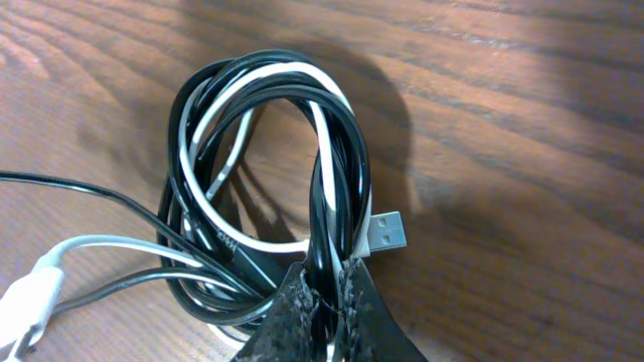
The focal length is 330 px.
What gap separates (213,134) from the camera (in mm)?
131

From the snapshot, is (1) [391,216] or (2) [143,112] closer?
(1) [391,216]

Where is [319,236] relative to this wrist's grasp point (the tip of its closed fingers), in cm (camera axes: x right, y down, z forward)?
(0.0, -1.8, 0.0)

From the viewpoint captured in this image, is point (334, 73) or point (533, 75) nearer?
point (533, 75)

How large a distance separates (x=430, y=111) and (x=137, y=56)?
0.160 m

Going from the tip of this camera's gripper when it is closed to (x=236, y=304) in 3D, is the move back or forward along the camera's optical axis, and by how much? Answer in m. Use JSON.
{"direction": "forward", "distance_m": 0.024}

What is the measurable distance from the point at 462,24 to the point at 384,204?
0.229ft

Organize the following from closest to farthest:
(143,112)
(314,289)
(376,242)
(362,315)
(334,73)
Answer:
(362,315), (314,289), (376,242), (334,73), (143,112)

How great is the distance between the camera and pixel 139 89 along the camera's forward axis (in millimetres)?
175

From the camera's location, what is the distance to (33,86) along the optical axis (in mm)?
216

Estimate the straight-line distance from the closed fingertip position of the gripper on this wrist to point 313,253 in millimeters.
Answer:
13

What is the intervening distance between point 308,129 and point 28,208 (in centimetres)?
18.8

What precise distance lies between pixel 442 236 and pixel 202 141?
0.346 feet

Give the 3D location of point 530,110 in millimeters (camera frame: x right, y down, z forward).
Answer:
(67, -22, 103)

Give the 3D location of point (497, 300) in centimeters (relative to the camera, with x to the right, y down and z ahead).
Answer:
(5.4, 3.7, 9.8)

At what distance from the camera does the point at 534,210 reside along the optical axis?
98 mm

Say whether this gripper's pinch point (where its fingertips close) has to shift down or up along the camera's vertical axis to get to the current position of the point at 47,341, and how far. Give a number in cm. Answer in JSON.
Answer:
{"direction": "down", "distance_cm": 5.2}

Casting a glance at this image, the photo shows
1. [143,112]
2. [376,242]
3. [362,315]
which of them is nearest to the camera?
[362,315]

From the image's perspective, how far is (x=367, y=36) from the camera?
129 mm

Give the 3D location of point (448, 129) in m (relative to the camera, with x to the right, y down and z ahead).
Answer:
(0.044, -0.017, 0.112)

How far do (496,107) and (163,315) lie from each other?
159 mm

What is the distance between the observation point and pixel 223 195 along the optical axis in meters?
0.143

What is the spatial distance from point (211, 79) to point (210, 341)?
0.108m

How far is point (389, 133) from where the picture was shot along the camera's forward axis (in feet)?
0.391

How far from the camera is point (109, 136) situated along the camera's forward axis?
17.8 cm

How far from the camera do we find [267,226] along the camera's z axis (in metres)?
0.132

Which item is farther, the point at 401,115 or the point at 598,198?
the point at 401,115
